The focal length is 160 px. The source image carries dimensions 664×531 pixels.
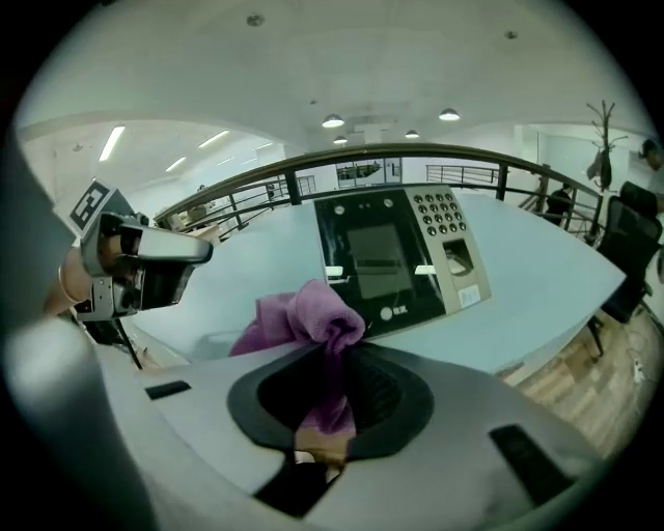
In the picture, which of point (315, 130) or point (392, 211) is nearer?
point (392, 211)

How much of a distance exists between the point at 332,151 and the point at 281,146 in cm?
482.8

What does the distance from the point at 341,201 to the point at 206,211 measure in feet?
8.44

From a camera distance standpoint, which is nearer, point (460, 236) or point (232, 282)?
point (460, 236)

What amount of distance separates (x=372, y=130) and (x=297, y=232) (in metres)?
6.17

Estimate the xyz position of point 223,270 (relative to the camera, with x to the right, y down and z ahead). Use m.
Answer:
(-0.231, 0.019, 0.290)

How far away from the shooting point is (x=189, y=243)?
5.06 inches

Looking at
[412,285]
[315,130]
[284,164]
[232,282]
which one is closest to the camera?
[412,285]

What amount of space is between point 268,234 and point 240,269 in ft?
0.61

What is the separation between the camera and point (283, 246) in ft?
1.17

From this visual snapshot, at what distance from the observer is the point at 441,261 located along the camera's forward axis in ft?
0.39

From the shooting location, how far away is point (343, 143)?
16.422 ft

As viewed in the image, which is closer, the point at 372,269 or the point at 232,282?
the point at 372,269

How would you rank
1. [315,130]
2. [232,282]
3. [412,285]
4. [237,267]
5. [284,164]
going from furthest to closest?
[315,130]
[284,164]
[237,267]
[232,282]
[412,285]

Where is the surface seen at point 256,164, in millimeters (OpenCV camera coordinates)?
(-2451, -3106, 4250)

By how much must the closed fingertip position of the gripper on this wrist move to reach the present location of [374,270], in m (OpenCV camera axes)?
(0.038, -0.046, 0.012)

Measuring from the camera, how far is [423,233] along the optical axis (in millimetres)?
125

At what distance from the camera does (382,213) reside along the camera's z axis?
0.425 feet

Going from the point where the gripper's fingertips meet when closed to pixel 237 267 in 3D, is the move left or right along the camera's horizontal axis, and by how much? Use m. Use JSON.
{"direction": "left", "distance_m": 0.193}

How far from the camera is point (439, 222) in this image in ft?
0.42

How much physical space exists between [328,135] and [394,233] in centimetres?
637.2

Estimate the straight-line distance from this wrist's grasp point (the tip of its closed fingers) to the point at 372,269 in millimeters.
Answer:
61

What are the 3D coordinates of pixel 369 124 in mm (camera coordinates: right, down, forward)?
(1231, -4606, 4220)

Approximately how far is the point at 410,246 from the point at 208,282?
33.9 cm

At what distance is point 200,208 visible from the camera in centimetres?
169.5

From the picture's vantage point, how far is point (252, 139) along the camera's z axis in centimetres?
377.1
